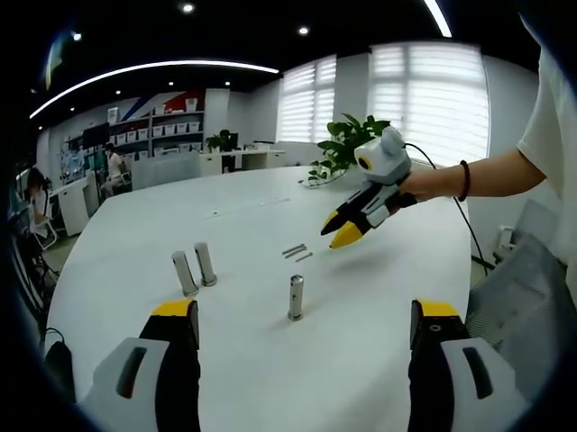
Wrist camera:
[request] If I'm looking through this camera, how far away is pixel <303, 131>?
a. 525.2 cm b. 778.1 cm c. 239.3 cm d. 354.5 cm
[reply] d
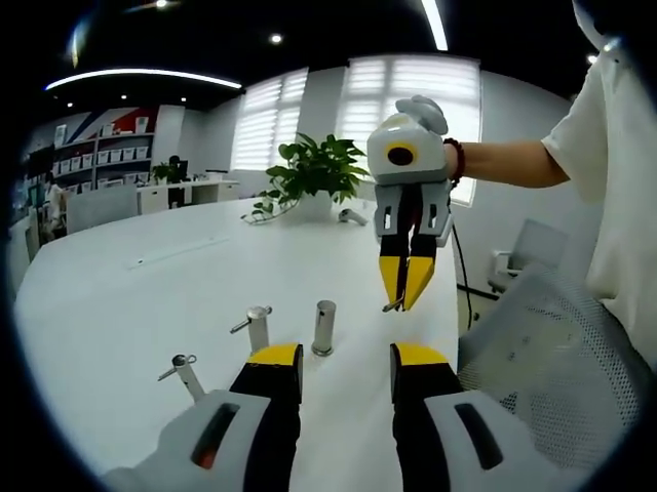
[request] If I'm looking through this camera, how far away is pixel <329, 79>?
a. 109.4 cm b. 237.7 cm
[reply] b
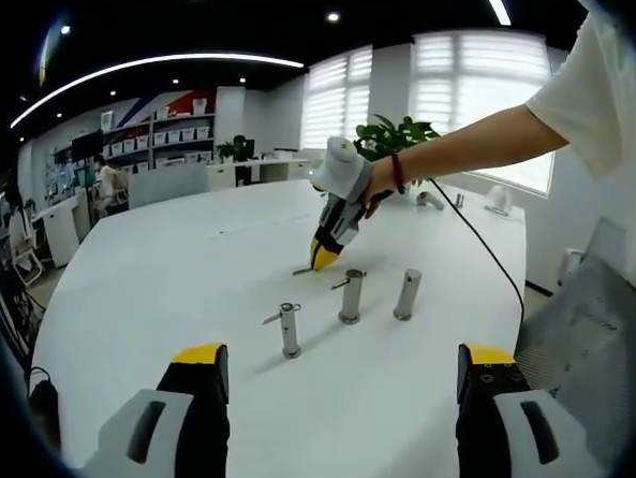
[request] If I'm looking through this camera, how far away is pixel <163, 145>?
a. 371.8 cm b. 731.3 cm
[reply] a
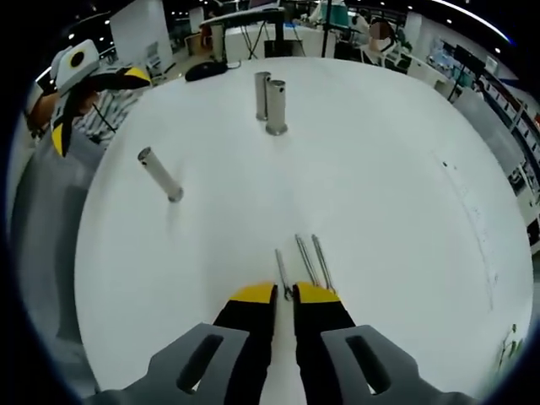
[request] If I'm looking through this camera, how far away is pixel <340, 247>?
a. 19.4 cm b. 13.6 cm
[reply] b
